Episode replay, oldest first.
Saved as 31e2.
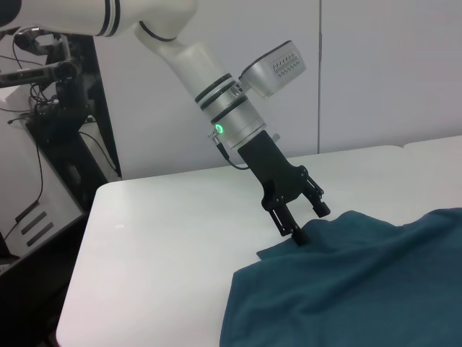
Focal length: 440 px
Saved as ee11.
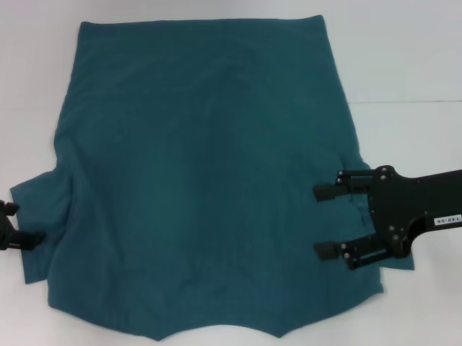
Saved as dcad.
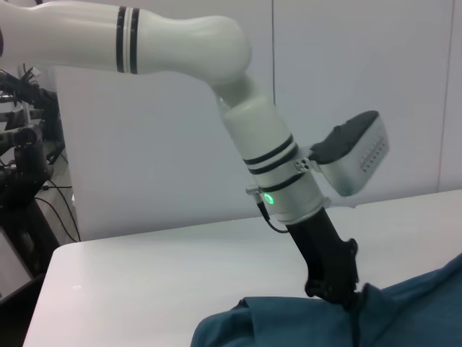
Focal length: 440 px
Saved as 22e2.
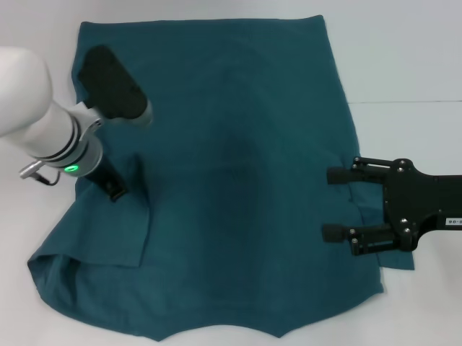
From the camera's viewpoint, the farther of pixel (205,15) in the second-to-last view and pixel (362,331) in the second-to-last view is pixel (205,15) in the second-to-last view.
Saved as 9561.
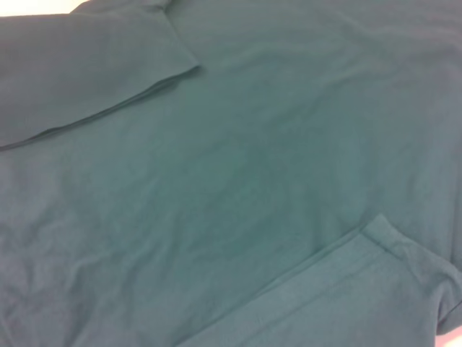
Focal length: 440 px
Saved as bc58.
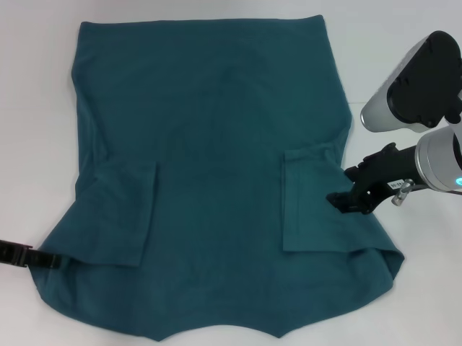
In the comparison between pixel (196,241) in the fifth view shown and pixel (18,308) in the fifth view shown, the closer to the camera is pixel (18,308) in the fifth view shown.
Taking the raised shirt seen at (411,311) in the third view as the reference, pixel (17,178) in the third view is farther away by 71.6 centimetres.
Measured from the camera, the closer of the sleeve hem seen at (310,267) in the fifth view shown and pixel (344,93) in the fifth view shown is the sleeve hem seen at (310,267) in the fifth view shown.
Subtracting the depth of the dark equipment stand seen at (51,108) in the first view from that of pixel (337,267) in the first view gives -80.3 centimetres.
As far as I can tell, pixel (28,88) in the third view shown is 121.4 centimetres from the camera.
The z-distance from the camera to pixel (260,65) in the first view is 47.7 centimetres.
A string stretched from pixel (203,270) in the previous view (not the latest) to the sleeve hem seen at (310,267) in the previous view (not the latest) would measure 7.8 centimetres.
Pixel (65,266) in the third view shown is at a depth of 71.2 centimetres.
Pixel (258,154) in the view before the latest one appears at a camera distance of 36.8 centimetres.
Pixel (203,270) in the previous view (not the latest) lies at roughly 30.3 centimetres from the camera.
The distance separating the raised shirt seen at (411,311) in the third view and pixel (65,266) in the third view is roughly 51.9 centimetres.
